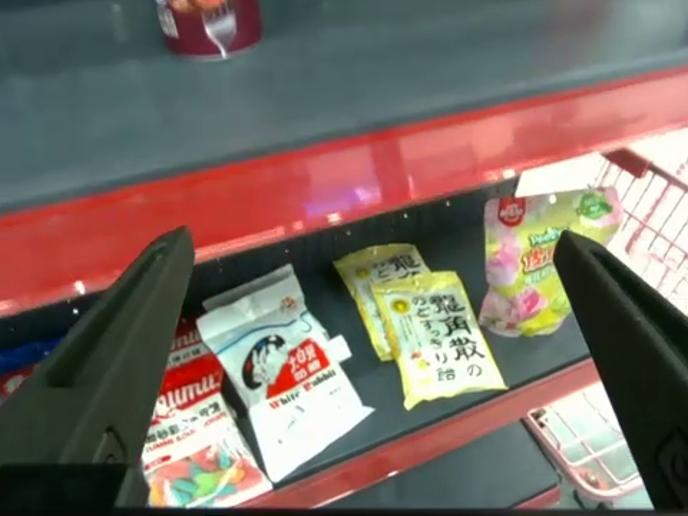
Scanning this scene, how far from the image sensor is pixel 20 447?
0.067 metres

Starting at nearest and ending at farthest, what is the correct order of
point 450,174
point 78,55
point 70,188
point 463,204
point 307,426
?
point 70,188 < point 450,174 < point 78,55 < point 307,426 < point 463,204

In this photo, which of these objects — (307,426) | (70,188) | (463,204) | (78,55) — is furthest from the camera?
(463,204)

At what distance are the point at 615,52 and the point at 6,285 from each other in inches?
14.12

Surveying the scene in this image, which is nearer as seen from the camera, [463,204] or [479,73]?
[479,73]

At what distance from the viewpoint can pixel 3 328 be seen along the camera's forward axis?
57.9 cm

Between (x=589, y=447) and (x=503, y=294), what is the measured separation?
1.680 ft

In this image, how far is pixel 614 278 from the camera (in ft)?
0.366

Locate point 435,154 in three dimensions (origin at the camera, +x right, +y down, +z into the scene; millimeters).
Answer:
(48, -54, 249)

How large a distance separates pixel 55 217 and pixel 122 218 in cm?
2.6

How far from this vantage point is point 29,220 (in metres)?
0.197

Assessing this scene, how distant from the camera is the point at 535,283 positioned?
59.1 cm

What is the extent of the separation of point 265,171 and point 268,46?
143 mm

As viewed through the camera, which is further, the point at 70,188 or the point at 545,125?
the point at 545,125

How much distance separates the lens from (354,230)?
712mm

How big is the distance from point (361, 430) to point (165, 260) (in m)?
0.484

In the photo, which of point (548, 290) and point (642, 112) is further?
point (548, 290)

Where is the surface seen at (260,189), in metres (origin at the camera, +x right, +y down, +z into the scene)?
(-0.040, -0.032, 0.224)

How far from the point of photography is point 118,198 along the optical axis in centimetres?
20.6

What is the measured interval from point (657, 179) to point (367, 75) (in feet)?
1.598

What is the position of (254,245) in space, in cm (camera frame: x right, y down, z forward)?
(-4.3, -0.6, 23.0)

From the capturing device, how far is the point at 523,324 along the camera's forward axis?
0.624 meters

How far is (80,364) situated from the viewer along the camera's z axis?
86 mm
